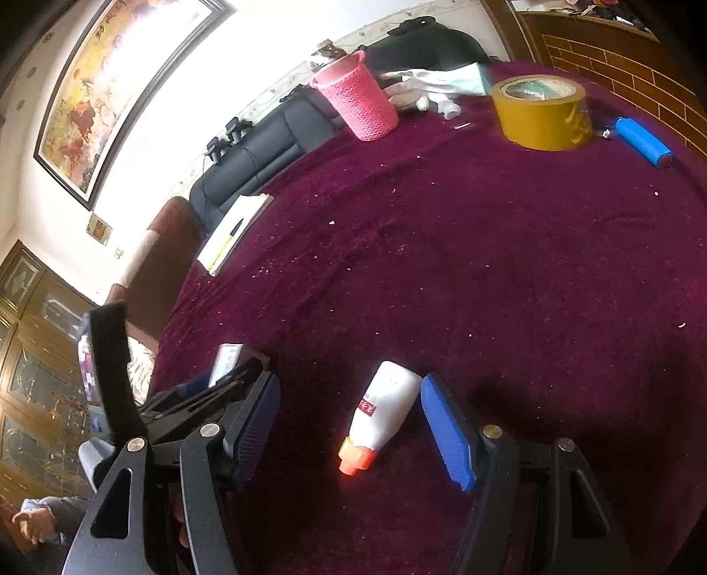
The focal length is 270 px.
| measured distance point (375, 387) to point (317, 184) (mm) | 351 |
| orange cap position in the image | (357, 456) |
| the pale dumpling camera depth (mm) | Not found |
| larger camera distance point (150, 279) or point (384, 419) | point (150, 279) |
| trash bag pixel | Not in view |
